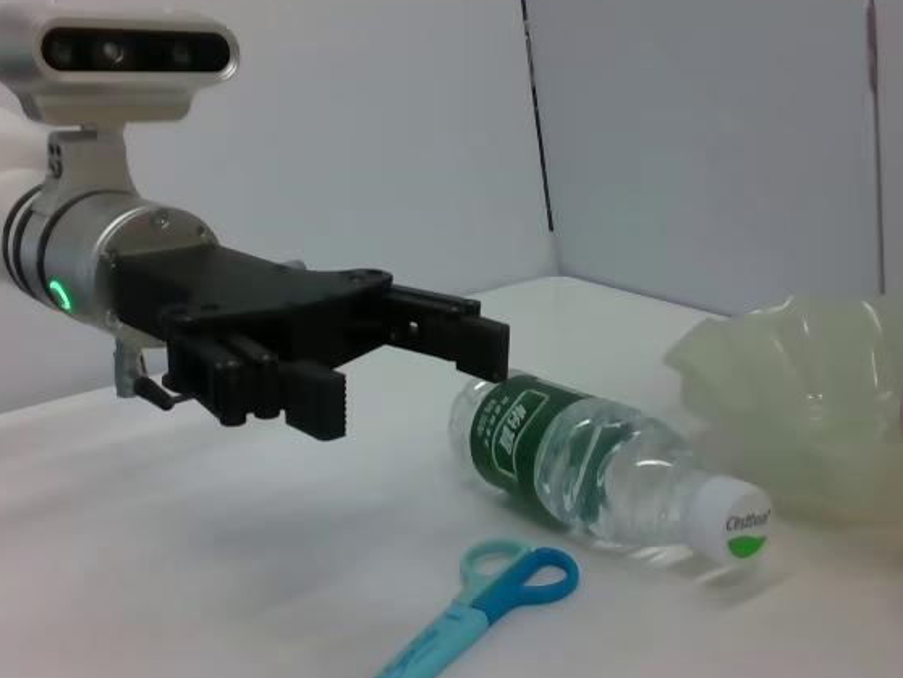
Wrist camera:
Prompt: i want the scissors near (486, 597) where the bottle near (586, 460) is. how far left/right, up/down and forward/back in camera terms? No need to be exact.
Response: right by 44 millimetres, up by 51 millimetres, forward by 26 millimetres

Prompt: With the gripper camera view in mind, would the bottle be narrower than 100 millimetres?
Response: yes

